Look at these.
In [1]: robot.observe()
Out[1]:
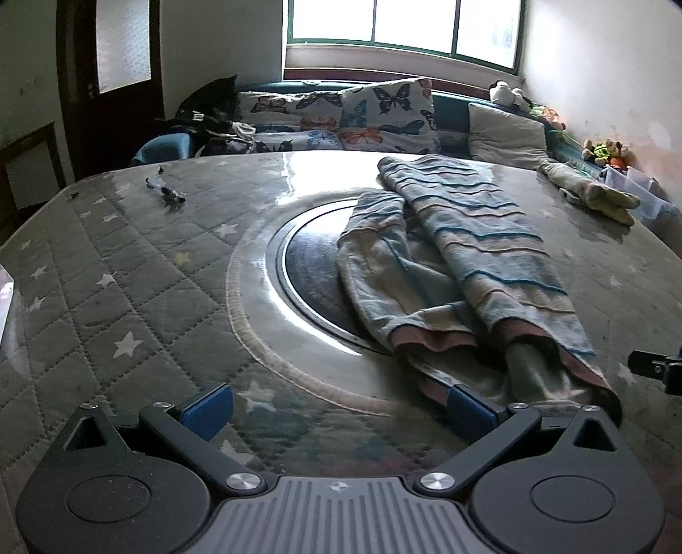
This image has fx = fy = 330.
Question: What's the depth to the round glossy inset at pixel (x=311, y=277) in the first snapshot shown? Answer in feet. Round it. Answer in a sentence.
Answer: The camera is 1 ft from the round glossy inset at pixel (x=311, y=277) in the first snapshot shown.

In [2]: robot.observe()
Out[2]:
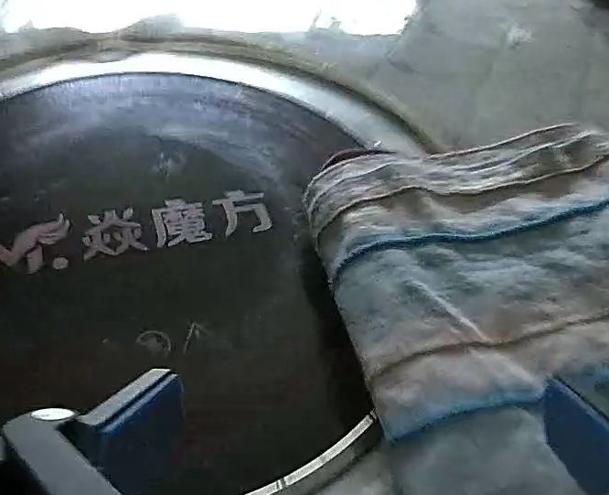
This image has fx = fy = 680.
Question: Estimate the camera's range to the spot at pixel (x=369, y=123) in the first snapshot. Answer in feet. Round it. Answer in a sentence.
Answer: I'd estimate 6 ft.

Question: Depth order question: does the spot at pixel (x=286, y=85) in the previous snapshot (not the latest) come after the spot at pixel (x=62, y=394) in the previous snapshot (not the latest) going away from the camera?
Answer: Yes.

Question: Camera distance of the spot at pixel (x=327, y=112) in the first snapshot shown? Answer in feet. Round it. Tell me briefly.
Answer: About 5 ft.

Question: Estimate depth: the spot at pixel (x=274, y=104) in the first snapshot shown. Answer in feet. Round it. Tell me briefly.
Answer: 5 ft, roughly.

